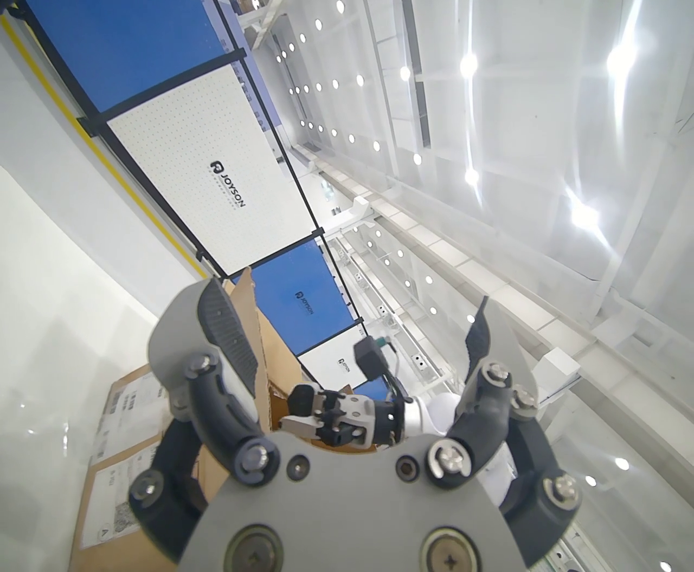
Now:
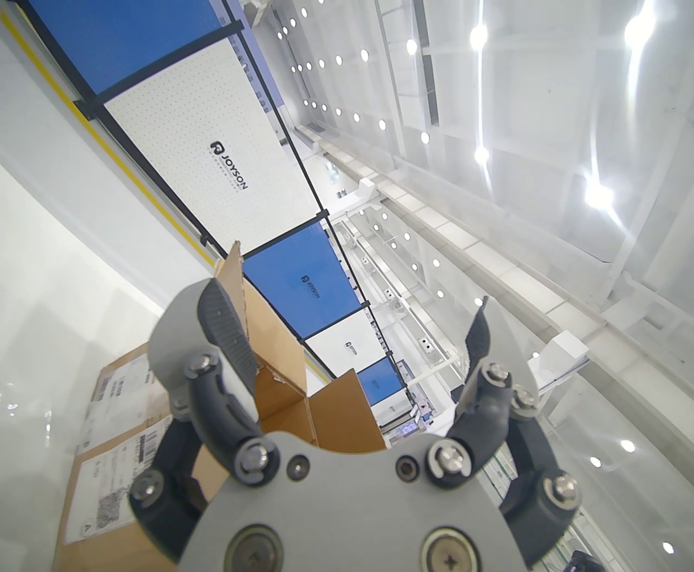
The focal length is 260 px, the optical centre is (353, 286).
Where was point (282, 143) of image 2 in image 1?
[278, 161]
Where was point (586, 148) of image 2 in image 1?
[572, 170]
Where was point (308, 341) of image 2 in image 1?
[301, 358]
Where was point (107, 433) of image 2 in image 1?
[121, 444]
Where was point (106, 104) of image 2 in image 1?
[109, 122]
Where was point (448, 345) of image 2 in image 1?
[442, 363]
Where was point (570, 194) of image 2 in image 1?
[557, 215]
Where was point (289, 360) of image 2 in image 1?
[287, 376]
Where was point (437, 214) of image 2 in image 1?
[430, 232]
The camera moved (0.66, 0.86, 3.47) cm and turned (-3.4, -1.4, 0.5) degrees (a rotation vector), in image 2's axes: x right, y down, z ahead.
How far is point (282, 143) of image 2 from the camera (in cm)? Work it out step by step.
Same point in image 1: (278, 161)
Lens distortion: small
Corrected for the turn = (278, 161) rotated by (3.4, 1.4, -0.5) degrees = (281, 143)
Parallax in x = 281 − 282 = -1 px, too small to triangulate
Estimated depth ≈ 210.4 cm
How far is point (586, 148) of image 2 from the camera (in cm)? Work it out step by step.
Same point in image 1: (572, 170)
Lens distortion: too large to triangulate
Estimated depth ≈ 356.1 cm
